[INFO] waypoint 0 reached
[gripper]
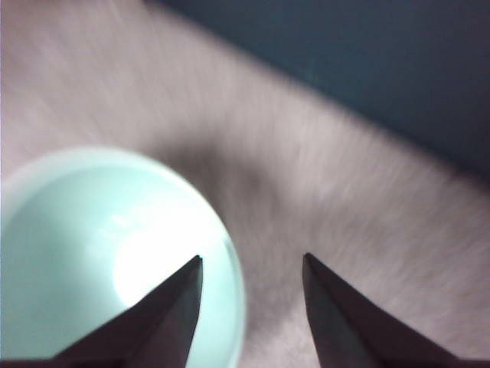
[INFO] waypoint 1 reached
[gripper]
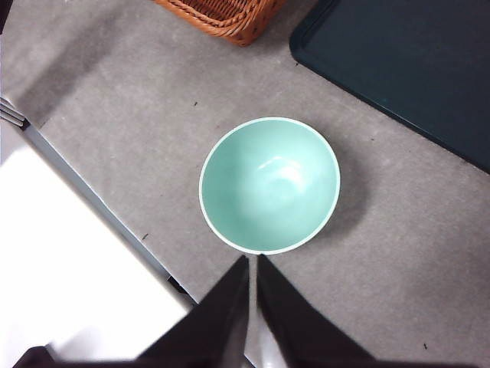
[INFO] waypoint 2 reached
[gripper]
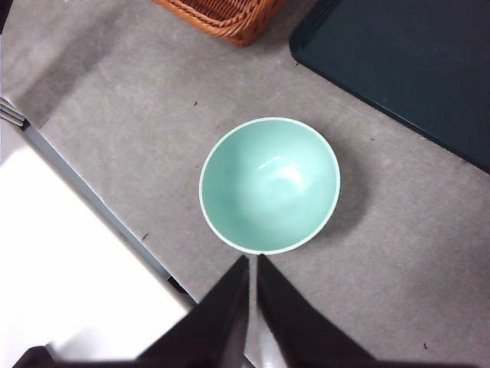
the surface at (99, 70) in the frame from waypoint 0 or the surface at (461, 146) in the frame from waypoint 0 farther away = The surface at (99, 70) in the frame from waypoint 0.
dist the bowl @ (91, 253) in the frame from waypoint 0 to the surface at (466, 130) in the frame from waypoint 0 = 202 mm.
